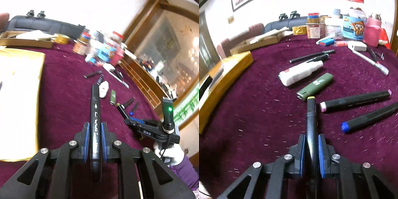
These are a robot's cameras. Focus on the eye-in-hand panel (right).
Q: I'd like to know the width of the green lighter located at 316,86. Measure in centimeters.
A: approximately 2.2 centimeters
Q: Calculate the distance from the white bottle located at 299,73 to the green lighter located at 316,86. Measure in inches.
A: approximately 1.7 inches
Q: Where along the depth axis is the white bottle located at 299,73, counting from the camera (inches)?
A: approximately 7.1 inches
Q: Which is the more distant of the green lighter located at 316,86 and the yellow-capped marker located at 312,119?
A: the green lighter
